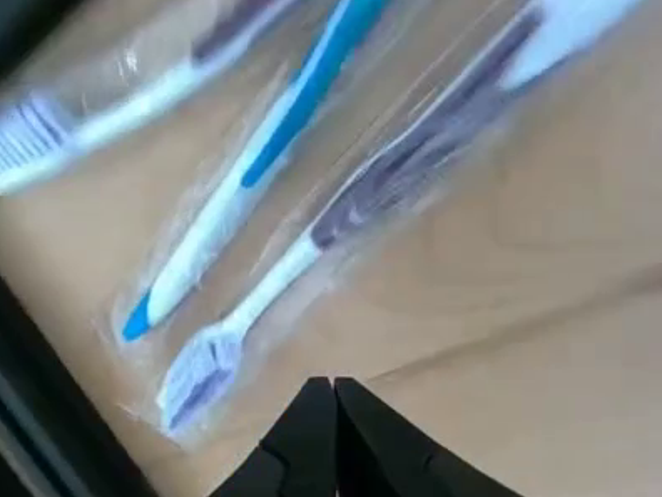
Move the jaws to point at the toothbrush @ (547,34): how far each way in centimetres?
4.0 centimeters to the right, 6.8 centimeters up

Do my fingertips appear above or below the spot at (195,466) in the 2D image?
above

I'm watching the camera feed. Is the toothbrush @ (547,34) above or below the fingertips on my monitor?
above

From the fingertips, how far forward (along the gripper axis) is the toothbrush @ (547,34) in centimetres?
~1.5 centimeters

